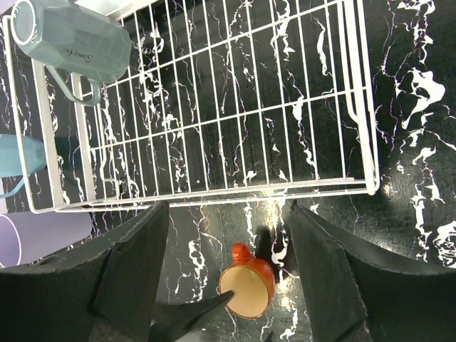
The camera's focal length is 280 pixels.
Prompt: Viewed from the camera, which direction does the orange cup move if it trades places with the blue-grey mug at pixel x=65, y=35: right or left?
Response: left

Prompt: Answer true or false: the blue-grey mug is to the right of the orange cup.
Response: false

